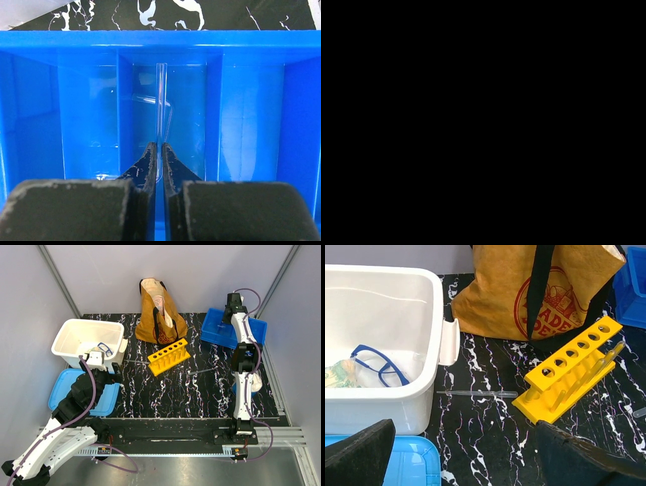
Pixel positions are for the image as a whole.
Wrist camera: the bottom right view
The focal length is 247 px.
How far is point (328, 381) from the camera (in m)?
0.44
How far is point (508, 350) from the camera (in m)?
0.53
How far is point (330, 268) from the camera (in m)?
0.37
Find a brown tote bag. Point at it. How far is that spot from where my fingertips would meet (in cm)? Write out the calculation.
Where the fingertips would meet: pixel (463, 425), depth ≈ 14.9 cm
Brown tote bag: pixel (541, 283), depth ≈ 41.3 cm
Forward = object depth - fingertip depth = 41.3 - 14.9 = 26.4 cm
Right of the fingertips ≈ 12.8 cm
Down from the fingertips ≈ -20.5 cm
Total distance = sqrt(forward^2 + right^2 + down^2) = sqrt(26.4^2 + 12.8^2 + (-20.5)^2) = 35.8 cm
